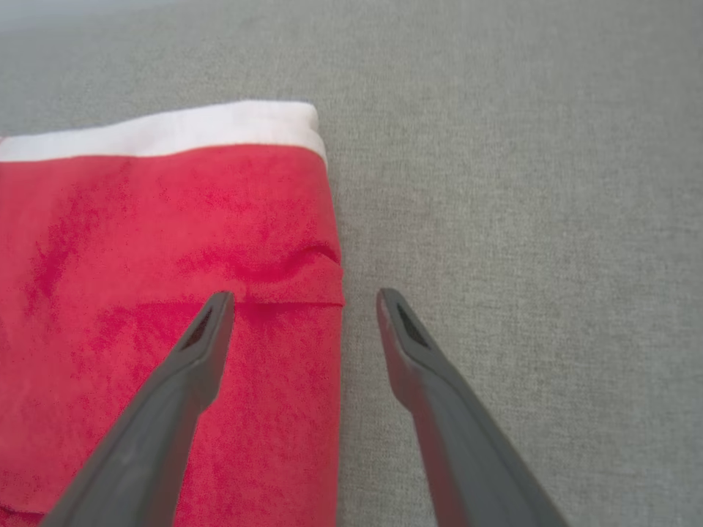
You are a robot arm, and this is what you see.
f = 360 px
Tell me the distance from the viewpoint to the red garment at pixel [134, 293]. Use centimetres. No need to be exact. About 13 centimetres from the camera.
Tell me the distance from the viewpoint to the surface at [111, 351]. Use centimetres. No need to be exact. About 13 centimetres from the camera.
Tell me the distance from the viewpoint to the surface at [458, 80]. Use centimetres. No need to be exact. About 19 centimetres from the camera.
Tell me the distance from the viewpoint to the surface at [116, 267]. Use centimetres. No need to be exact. About 14 centimetres from the camera.
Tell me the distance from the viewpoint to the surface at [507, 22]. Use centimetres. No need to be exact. About 20 centimetres from the camera.
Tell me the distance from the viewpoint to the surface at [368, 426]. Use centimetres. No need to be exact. About 14 centimetres from the camera.
